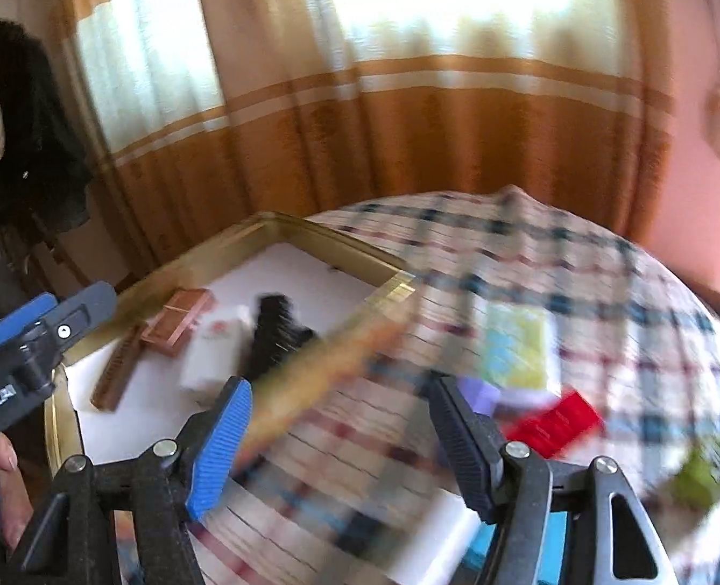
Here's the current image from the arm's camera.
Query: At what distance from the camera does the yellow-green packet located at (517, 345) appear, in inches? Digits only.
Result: 7.6
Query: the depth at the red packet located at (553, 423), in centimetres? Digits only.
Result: 15.0
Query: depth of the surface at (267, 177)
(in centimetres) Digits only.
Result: 71.6
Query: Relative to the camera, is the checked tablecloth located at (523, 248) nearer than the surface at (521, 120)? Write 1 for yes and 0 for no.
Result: 1
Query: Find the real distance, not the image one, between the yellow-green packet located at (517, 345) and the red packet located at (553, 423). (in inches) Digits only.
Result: 2.3
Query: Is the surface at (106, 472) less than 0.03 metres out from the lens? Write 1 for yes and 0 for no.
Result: 0
